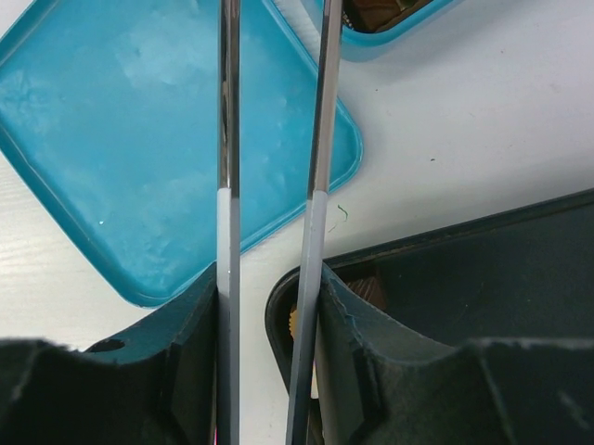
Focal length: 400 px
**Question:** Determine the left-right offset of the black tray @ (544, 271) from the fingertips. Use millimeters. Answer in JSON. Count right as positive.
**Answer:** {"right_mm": 162}

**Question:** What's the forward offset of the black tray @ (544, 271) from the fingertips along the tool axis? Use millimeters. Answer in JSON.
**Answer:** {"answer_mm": 45}

